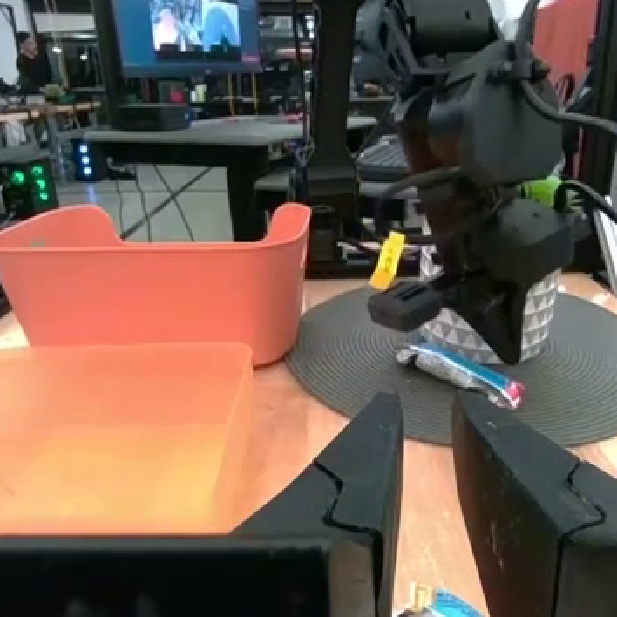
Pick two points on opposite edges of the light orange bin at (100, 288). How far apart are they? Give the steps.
True size ≈ 24.5 cm
Edges: (6, 287), (302, 284)
Apparent size = √((302 - 6)² + (287 - 284)²) = 296 px
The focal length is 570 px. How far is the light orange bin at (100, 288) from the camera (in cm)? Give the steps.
Depth = focal length × true size / apparent size = 570 × 24.5 / 296 = 47.2 cm
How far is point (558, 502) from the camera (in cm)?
6.4
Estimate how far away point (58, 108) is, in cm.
464.5
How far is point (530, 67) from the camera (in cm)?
31.2
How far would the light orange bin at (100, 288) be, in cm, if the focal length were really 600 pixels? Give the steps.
Depth = focal length × true size / apparent size = 600 × 24.5 / 296 = 49.7 cm
